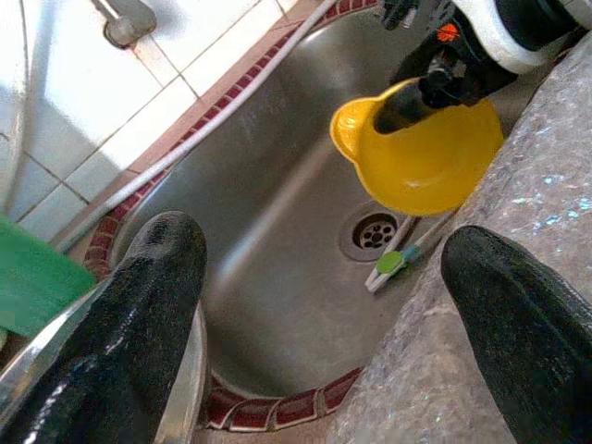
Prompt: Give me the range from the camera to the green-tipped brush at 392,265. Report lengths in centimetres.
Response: 34.8 cm

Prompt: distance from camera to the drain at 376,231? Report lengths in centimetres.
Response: 40.8 cm

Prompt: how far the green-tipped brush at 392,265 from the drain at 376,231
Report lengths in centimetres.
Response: 6.7 cm

